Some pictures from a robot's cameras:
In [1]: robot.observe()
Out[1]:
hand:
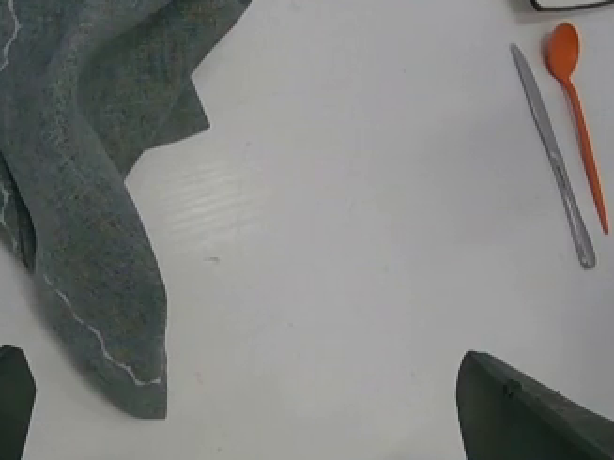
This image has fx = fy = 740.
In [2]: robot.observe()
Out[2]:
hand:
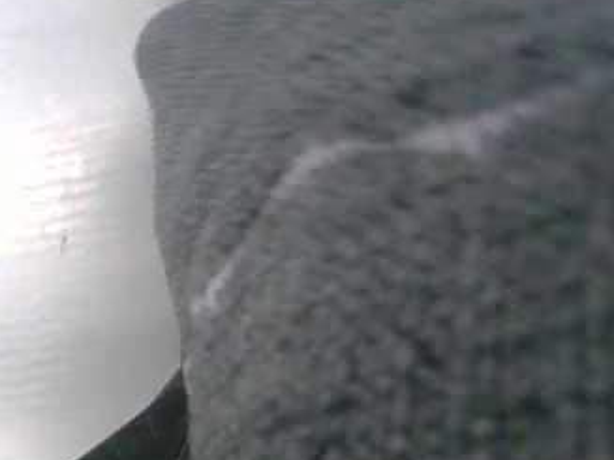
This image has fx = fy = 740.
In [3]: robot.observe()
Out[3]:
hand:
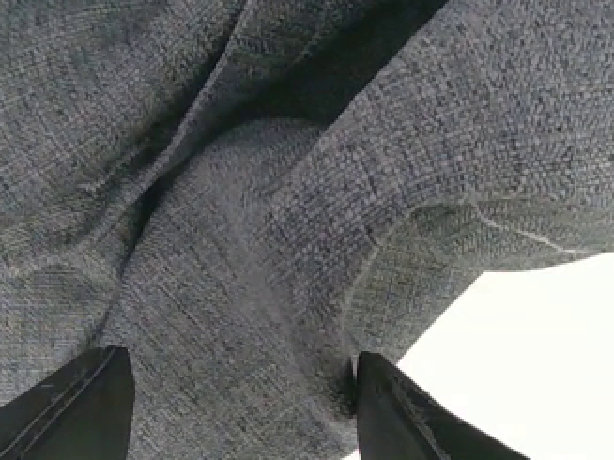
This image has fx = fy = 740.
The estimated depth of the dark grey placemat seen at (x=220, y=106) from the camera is 15.1 centimeters.
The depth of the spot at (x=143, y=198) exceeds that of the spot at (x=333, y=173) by 3.7 centimeters.
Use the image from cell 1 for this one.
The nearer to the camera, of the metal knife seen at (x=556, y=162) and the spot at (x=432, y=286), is the spot at (x=432, y=286).
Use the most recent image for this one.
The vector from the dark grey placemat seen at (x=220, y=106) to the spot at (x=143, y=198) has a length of 2.9 centimeters.
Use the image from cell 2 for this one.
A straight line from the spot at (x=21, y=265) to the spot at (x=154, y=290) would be 3.4 centimeters long.
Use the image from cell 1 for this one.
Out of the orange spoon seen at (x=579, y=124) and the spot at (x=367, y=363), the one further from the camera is the orange spoon seen at (x=579, y=124).
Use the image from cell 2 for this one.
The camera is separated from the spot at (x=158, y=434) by 9.4 centimeters.
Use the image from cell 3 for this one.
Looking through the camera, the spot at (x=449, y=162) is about 12.4 centimeters away.
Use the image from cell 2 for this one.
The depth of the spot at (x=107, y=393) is 18.7 centimeters.
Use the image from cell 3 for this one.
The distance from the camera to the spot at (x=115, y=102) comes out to 14.5 centimeters.
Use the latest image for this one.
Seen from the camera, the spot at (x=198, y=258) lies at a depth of 15.1 centimeters.
